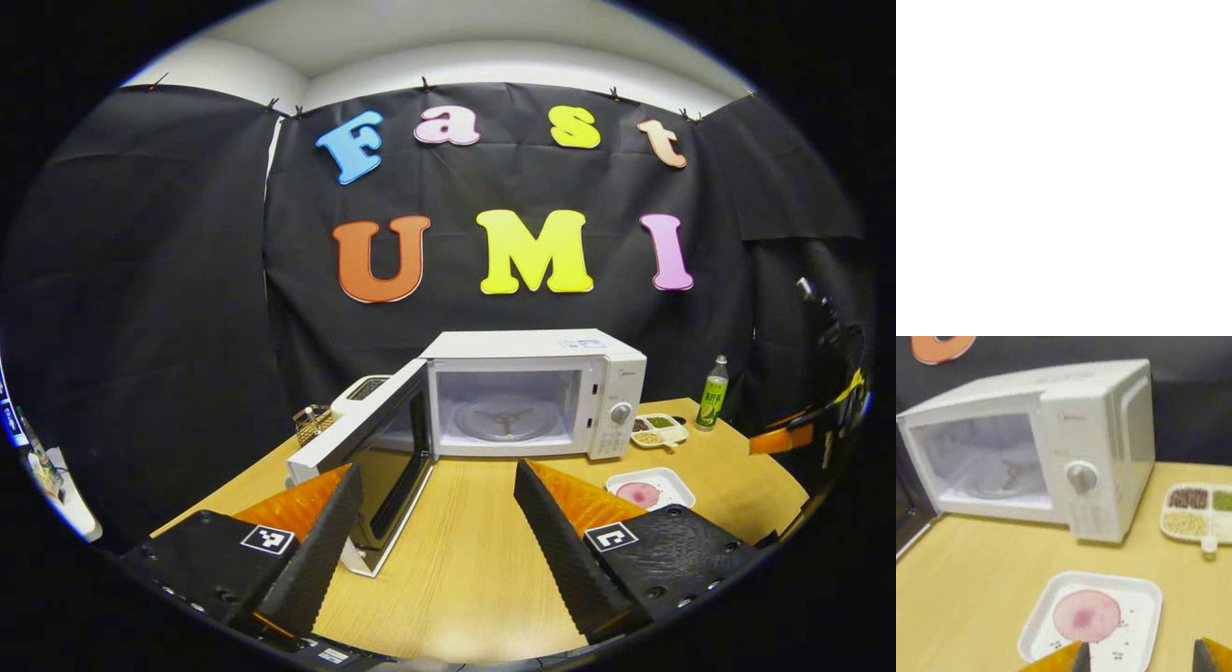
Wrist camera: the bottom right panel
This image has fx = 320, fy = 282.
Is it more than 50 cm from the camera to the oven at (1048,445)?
no

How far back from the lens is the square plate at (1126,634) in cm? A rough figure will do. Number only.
31

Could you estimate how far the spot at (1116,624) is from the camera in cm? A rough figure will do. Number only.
33

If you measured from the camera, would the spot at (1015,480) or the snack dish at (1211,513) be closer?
snack dish at (1211,513)

